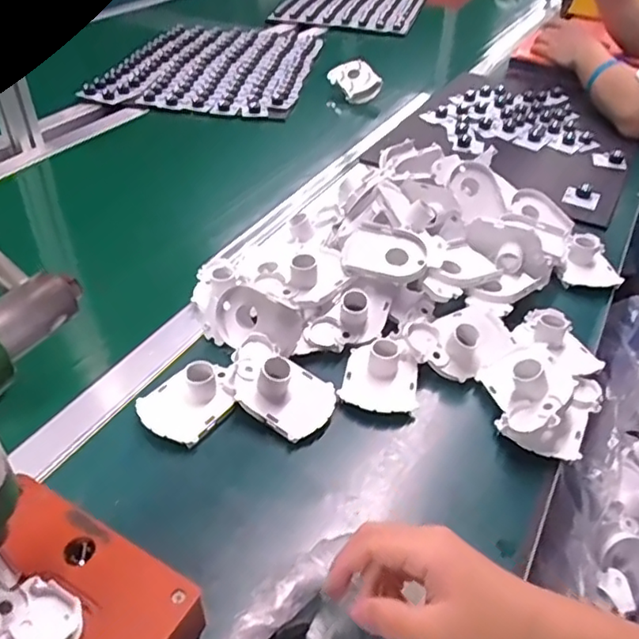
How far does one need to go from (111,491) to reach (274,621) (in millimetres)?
170

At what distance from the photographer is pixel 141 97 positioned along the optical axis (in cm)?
99.5

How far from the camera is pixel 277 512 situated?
0.45 m

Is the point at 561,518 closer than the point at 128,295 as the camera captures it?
Yes

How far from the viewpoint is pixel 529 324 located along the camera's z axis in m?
0.60

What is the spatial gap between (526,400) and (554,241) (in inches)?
10.62

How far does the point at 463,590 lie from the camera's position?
0.32 metres

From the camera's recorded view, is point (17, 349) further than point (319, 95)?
No

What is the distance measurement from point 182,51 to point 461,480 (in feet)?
3.28

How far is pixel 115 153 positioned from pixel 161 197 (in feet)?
0.32

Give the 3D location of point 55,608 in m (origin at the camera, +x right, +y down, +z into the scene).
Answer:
(-0.140, 0.153, 0.315)

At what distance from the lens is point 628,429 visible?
0.80 m

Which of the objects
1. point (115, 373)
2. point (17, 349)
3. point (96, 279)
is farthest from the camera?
point (96, 279)

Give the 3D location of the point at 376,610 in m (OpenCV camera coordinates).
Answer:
(0.031, 0.158, 0.323)

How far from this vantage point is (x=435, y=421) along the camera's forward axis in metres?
0.52

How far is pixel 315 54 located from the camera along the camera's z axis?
3.894ft

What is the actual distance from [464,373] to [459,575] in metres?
0.24

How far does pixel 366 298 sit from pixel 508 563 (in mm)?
275

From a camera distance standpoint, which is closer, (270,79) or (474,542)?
(474,542)

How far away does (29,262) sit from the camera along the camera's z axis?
0.95 meters

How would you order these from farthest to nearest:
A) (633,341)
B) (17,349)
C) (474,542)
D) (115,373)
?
(633,341) → (115,373) → (474,542) → (17,349)

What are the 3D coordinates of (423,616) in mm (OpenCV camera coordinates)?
(55, 158, 316)

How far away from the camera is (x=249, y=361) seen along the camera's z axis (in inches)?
20.62
